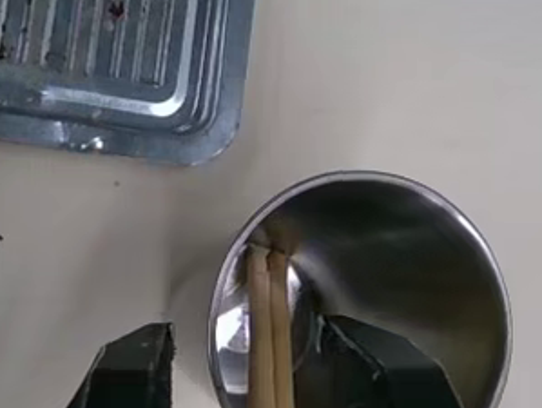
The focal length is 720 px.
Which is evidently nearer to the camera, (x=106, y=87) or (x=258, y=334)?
(x=258, y=334)

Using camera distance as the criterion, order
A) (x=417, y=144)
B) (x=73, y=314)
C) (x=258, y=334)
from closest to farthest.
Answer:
(x=258, y=334)
(x=73, y=314)
(x=417, y=144)

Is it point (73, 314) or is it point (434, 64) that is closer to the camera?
point (73, 314)

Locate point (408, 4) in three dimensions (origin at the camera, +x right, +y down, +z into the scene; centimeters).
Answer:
(4.6, -6.7, 25.5)

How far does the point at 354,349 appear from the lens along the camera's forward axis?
3.28 inches

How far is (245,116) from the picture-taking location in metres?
0.23

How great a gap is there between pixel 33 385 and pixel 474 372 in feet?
0.40

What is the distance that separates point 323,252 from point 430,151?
0.08 m

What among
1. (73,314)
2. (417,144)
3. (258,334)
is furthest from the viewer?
(417,144)

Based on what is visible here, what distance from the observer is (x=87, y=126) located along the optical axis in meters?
0.21

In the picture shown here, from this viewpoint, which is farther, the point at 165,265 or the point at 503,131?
the point at 503,131

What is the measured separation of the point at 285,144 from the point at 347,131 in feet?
0.07

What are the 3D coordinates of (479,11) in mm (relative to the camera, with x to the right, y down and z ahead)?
(72, -66, 264)

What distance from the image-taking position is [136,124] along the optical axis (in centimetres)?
21.4

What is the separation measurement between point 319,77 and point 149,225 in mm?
75

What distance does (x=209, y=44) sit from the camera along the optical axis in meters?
0.22

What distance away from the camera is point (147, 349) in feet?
0.27

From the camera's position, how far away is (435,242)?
17.8cm

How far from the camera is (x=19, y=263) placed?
0.20 meters

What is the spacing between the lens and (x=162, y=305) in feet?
0.71

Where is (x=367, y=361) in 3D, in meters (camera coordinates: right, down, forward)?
(0.010, 0.017, 0.078)

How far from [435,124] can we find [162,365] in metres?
0.19
